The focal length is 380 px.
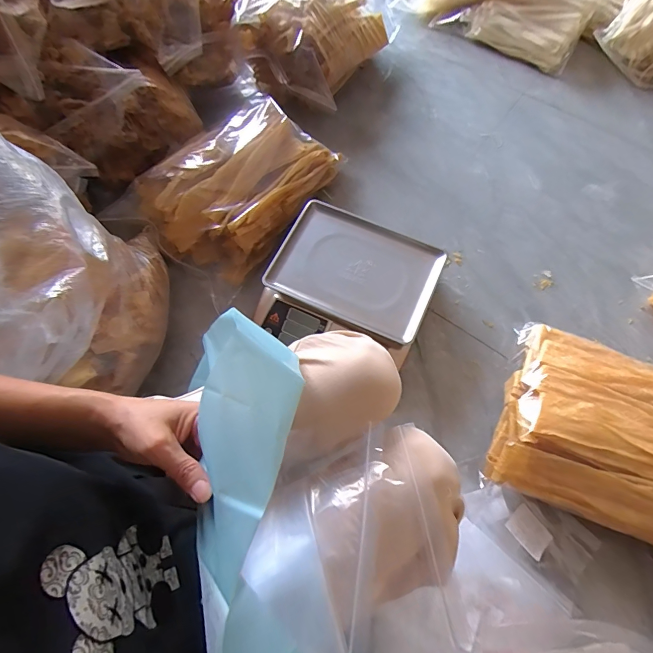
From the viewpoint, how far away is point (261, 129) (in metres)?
0.856

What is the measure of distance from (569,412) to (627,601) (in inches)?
12.81

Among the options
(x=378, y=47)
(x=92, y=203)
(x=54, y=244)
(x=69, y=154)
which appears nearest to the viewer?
(x=54, y=244)

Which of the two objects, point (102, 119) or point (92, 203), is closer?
point (102, 119)

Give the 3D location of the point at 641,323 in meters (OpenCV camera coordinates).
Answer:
(0.708, -0.006, 0.846)

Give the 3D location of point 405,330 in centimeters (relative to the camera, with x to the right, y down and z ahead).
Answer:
(15.5, 0.8, 73.6)

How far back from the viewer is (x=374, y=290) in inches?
30.70

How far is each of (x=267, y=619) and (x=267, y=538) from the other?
0.082 m

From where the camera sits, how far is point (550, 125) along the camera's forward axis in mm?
1048

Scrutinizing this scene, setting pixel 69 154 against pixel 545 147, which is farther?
pixel 545 147

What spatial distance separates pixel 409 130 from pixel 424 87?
171 mm

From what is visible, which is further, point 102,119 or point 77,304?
point 102,119

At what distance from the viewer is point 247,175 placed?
32.58 inches

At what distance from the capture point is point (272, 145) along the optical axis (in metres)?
0.849

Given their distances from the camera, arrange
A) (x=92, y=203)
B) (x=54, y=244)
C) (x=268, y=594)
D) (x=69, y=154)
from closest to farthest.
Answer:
(x=268, y=594), (x=54, y=244), (x=69, y=154), (x=92, y=203)

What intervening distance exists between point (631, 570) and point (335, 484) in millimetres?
630

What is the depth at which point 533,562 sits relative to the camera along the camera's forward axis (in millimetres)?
666

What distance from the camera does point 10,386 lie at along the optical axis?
0.309 metres

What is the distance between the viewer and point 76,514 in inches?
9.69

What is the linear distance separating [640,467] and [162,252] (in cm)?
99.1

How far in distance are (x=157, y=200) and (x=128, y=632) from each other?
0.756 meters

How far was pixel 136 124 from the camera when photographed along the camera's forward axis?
2.763 ft

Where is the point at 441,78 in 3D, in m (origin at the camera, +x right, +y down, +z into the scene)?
(0.333, -0.715, 1.086)
